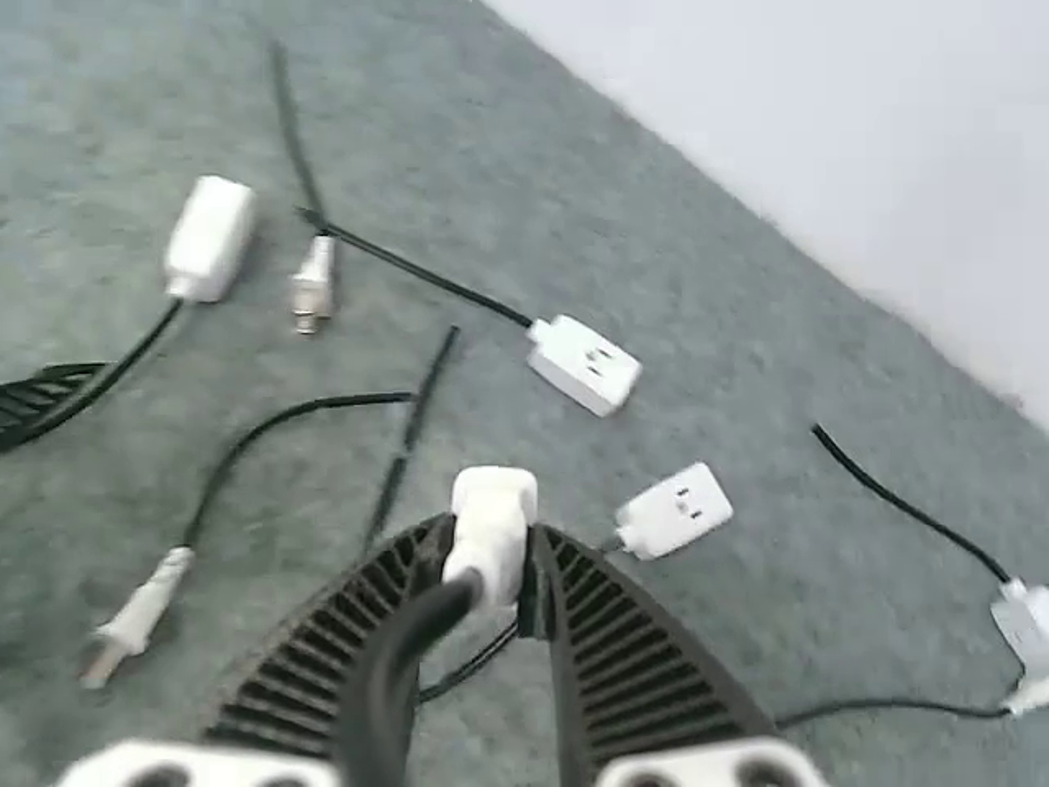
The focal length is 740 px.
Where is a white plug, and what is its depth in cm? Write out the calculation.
Pixel: (574, 356)
Opposite edges: (529, 329), (628, 394)
Size in the image = sqrt((628 - 529)**2 + (394 - 329)**2) = 118 px
Real size ~ 5.8 cm
Depth = focal length * real size / size in the image = 740 * 5.8 / 118 = 36.4 cm
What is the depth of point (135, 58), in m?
0.375
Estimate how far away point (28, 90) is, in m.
0.349
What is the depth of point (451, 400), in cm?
35.3
